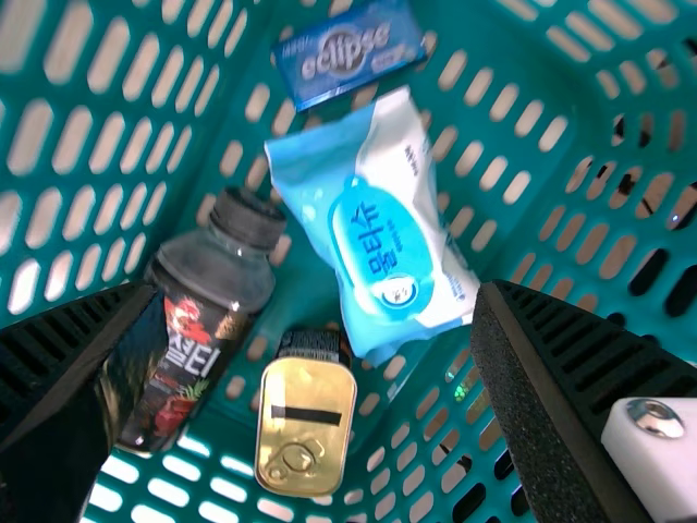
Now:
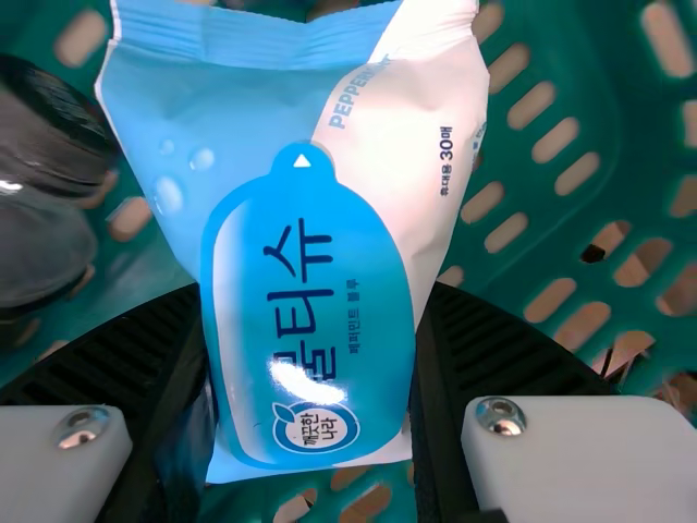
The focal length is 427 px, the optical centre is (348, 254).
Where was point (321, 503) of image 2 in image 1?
[444, 392]
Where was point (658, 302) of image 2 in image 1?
[610, 202]
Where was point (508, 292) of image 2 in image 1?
[529, 226]
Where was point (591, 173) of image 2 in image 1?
[563, 130]
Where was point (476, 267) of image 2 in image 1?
[503, 216]
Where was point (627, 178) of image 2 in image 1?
[587, 125]
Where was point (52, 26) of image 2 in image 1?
[218, 158]
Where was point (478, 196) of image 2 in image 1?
[488, 170]
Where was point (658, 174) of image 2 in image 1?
[602, 119]
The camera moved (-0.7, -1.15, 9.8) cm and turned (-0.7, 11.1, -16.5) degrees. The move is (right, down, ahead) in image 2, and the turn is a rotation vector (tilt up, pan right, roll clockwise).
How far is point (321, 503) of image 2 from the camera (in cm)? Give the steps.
In image 1: (444, 392)
Lens distortion: small
With the camera's turn undone = (444, 392) rotated by (0.7, -11.1, 16.5) degrees = (319, 394)
Parallax in y = 394 - 503 = -109 px
Pixels from centre = 394 - 254 = 140 px
Depth = (focal length * move down - pixels from centre * move ahead) / parallax = (427 * (-1.15) - 140 * 9.8) / (-109) = (-491.05 - 1372) / (-109) = -1863.05 / (-109) = 17.1 cm
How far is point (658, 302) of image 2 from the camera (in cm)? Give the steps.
In image 1: (610, 202)
Lens distortion: small
With the camera's turn undone = (610, 202) rotated by (0.7, -11.1, 16.5) degrees = (512, 260)
Parallax in x = 512 - 658 = -146 px
Pixels from centre = 512 - 348 = 164 px
Depth = (focal length * move right - pixels from centre * move ahead) / parallax = (427 * (-0.7) - 164 * 9.8) / (-146) = (-298.9 - 1607.2) / (-146) = -1906.1 / (-146) = 13.1 cm
